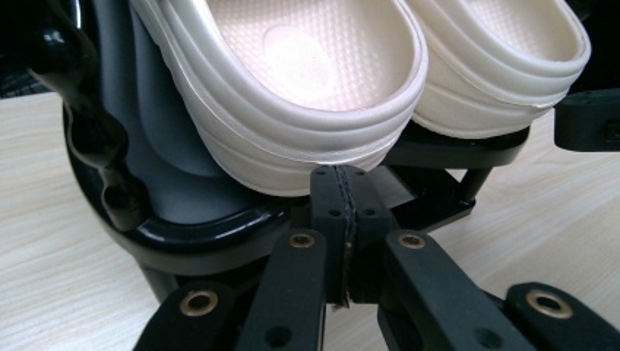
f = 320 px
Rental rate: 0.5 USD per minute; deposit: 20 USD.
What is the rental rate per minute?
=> The rental rate is 0.5 USD per minute.
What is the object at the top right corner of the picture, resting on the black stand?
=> It is a white clog-style shoe.
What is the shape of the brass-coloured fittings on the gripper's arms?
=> Round, like rings
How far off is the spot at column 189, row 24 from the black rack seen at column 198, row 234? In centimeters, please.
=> Roughly 8.0 centimeters
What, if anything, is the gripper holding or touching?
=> The gripper's jaws are closed at the edge of a white shoe, but it is not clear whether they are gripping it.
